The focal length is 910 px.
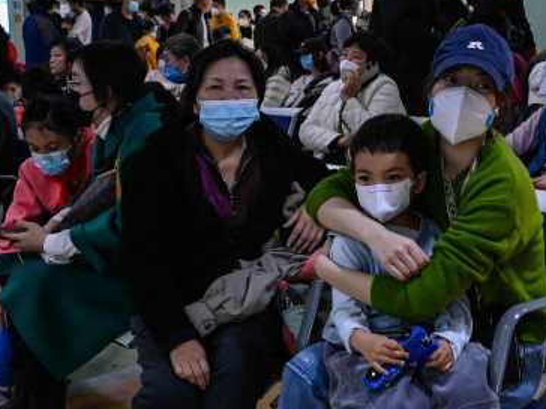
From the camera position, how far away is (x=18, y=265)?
109 inches

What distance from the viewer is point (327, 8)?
9.81 metres

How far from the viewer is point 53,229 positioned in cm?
279

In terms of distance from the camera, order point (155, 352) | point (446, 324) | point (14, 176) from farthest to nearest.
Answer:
point (14, 176), point (155, 352), point (446, 324)

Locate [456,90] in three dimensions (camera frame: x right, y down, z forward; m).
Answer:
(0.40, -0.25, 1.95)

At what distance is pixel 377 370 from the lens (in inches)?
72.8

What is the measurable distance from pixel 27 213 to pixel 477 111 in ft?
5.34

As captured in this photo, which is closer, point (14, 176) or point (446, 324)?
point (446, 324)

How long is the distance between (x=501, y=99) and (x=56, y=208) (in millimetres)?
1535

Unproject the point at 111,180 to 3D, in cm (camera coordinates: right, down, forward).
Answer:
(-46, -7, 273)

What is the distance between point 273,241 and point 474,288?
0.70m

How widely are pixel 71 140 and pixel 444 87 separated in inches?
55.2

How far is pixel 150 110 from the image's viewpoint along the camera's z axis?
9.08ft

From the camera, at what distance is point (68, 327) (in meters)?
2.67

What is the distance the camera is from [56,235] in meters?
2.65

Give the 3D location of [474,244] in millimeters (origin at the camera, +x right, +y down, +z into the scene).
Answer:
(410, 82, 1814)

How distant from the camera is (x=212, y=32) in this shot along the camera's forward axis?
9.16 metres

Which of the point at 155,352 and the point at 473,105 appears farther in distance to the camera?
the point at 155,352

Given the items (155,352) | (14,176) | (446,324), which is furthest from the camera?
(14,176)

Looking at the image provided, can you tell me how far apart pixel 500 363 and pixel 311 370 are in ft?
1.42

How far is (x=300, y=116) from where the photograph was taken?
451 centimetres

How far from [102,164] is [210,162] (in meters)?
0.57

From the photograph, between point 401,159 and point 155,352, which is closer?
point 401,159
